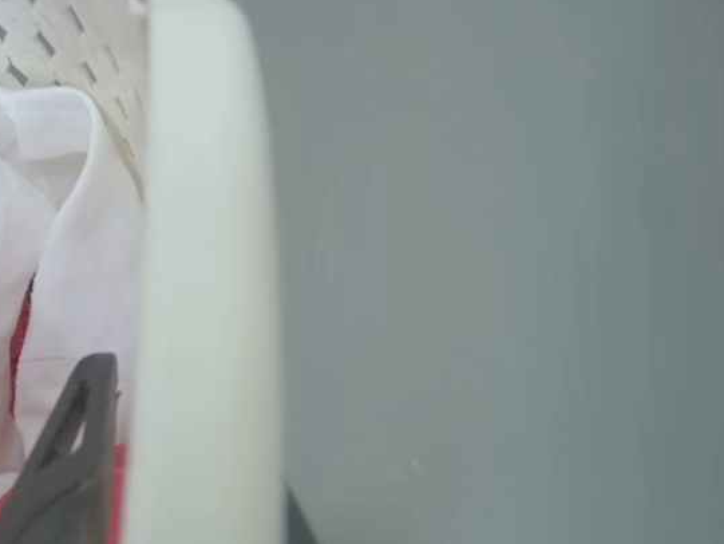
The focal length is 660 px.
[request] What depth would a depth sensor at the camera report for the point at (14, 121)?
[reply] approximately 0.152 m
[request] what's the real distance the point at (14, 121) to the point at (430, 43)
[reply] approximately 0.140 m
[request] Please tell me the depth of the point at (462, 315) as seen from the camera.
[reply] approximately 0.219 m
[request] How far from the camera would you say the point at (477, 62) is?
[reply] approximately 0.239 m
